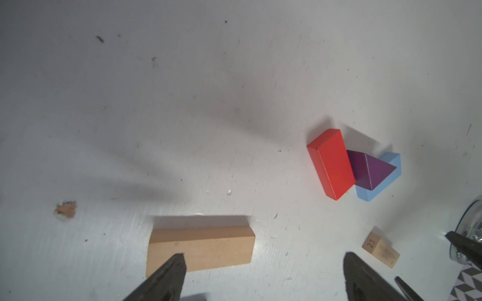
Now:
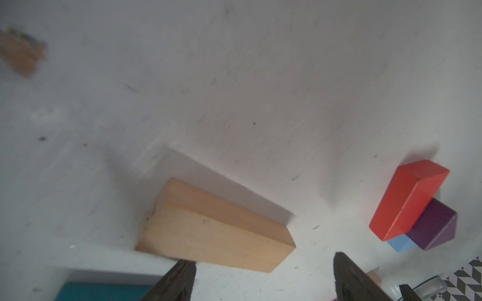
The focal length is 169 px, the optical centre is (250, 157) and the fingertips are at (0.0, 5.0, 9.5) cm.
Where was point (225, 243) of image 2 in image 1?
[199, 253]
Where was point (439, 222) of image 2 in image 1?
[363, 164]
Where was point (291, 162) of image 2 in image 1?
[219, 186]
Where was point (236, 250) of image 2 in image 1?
[210, 255]
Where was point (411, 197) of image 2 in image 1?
[326, 160]
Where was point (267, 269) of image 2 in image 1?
[245, 260]
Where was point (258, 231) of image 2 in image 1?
[218, 237]
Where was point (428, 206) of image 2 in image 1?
[349, 157]
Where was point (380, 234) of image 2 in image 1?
[332, 196]
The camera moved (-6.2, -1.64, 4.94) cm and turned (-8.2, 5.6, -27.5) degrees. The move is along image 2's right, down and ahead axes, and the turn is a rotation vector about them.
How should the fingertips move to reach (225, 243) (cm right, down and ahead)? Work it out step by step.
Match in image 1: (199, 253)
Lens distortion: small
With the camera's turn undone = (199, 253) rotated by (8.2, -5.6, 27.5) degrees = (151, 191)
Shift in x = 151 - 225 = -74 px
Pixels from centre = 151 - 250 = -99 px
Depth = (focal length * move right - pixels from centre * move ahead) / shift = (169 * (-6.2) - (-99) * 4.94) / (-74) = (-1047.8 - (-489.06)) / (-74) = -558.74 / (-74) = 7.6 cm
Right of the camera ≈ -1.1 cm
Down from the camera ≈ 3.6 cm
Offset = (right, down, depth) - fingertips = (-1.1, 3.6, 7.6) - (0.0, 5.0, 9.5) = (-1.1, -1.4, -1.9) cm
If I closed now, would that point be between the fingertips? no
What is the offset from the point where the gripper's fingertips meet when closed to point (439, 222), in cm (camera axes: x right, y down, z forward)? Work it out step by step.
Match in image 1: (363, 164)
Lens distortion: small
With the camera's turn undone = (363, 164) rotated by (8.2, -5.6, 27.5) degrees = (330, 185)
Shift in x = 330 - 439 = -109 px
Pixels from centre = 330 - 250 = 80 px
Depth = (focal length * move right - pixels from centre * move ahead) / shift = (169 * (-6.2) - 80 * 4.94) / (-109) = (-1047.8 - 395.2) / (-109) = -1443 / (-109) = 13.2 cm
Right of the camera ≈ 14.9 cm
Down from the camera ≈ 4.8 cm
Offset = (right, down, depth) - fingertips = (14.9, 4.8, 13.2) - (0.0, 5.0, 9.5) = (14.9, -0.2, 3.7) cm
If I closed now, would that point be between the fingertips? no
